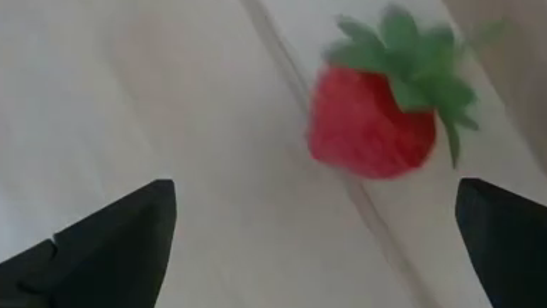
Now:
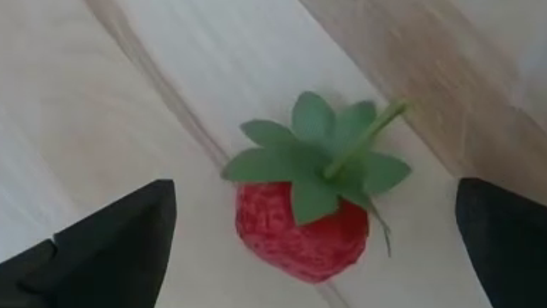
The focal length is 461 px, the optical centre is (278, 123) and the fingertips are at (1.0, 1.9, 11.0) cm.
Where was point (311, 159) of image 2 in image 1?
[399, 64]
